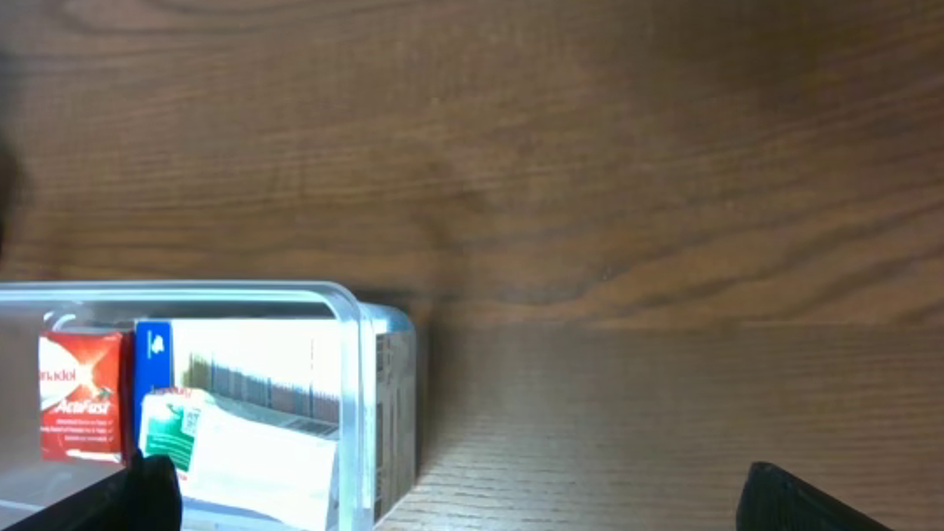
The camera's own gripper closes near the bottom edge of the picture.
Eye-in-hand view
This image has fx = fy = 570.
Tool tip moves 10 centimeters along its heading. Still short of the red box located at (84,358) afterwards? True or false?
true

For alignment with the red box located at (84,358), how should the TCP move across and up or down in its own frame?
Move the gripper 21.9 centimeters left and 9.7 centimeters down.

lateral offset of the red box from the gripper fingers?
For the red box: 21.9 centimeters left.

